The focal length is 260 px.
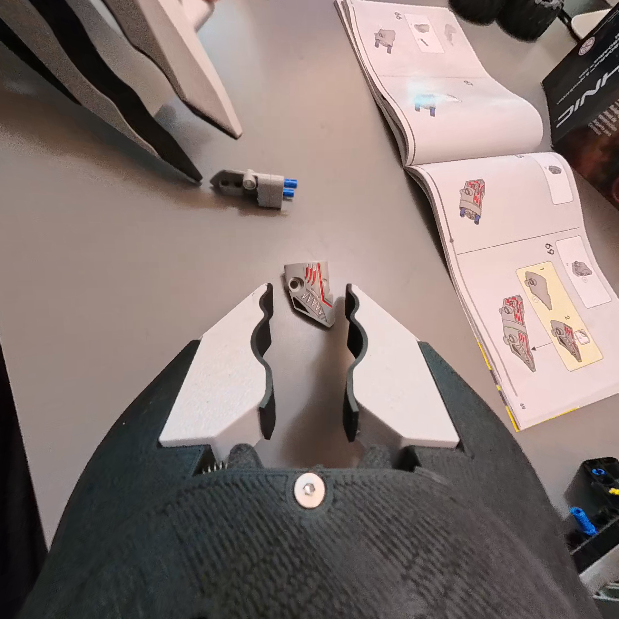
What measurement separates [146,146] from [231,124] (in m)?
0.056

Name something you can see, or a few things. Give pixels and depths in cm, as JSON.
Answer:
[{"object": "open instruction booklet", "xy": [502, 234], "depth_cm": 18.8}, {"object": "black set box", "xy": [586, 93], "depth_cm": 21.6}, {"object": "grey table", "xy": [100, 268], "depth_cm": 14.5}]

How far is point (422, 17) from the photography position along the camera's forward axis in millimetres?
262

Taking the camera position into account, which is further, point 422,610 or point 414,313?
point 414,313

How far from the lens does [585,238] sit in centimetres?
20.3

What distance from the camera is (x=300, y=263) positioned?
0.154 metres

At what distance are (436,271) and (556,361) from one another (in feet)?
0.317

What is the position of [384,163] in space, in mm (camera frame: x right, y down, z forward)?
(57, -112, 200)

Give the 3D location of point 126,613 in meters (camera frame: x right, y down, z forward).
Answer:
(-0.026, 0.043, 0.037)

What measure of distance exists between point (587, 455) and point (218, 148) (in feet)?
1.003

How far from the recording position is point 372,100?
21.9cm

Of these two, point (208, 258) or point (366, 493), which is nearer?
point (366, 493)

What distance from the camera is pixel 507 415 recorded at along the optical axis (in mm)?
157

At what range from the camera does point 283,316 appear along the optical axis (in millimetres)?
154

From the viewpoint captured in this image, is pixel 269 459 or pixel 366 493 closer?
pixel 366 493

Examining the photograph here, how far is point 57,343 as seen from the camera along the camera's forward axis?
13.1 cm

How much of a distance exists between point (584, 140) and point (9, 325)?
0.419 meters

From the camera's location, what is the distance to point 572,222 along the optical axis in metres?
0.201
